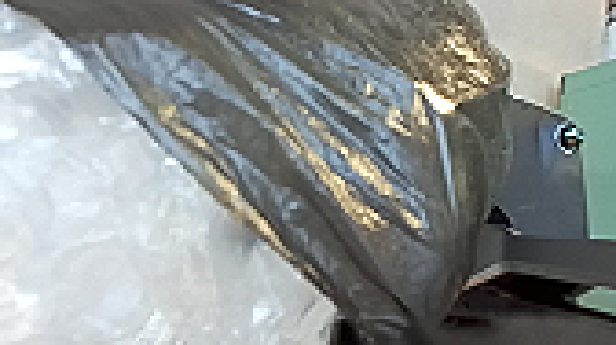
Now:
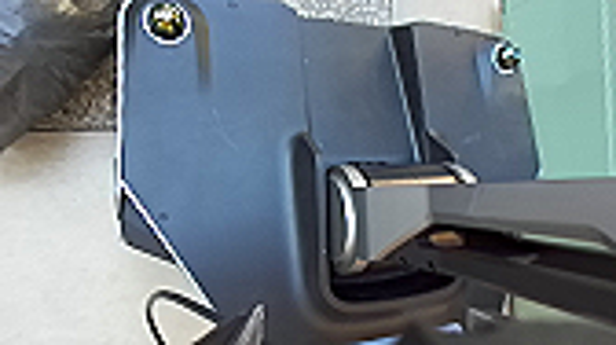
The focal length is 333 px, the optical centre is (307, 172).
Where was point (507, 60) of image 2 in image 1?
[569, 140]
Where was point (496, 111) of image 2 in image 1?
[553, 186]
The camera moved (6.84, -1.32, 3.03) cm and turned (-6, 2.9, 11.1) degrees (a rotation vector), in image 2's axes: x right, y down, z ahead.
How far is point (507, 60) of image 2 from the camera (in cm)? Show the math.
In image 1: (569, 140)
Lens distortion: small
Without the rotation = (569, 140) rotated by (6, -2.9, -11.1) degrees = (534, 58)
Parallax in x = 534 - 507 = 27 px
Pixels from centre = 534 - 307 = 227 px
Depth = (focal length × move right - pixels from centre × move ahead) / parallax = (333 × 6.84 - 227 × 3.03) / 27 = (2277.72 - 687.81) / 27 = 1589.91 / 27 = 58.9 cm
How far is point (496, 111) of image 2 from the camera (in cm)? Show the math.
In image 1: (553, 186)
Lens distortion: small
Without the rotation = (553, 186) rotated by (6, -2.9, -11.1) degrees = (525, 107)
Parallax in x = 525 - 496 = 29 px
Pixels from centre = 525 - 307 = 218 px
Depth = (focal length × move right - pixels from centre × move ahead) / parallax = (333 × 6.84 - 218 × 3.03) / 29 = (2277.72 - 660.54) / 29 = 1617.18 / 29 = 55.8 cm
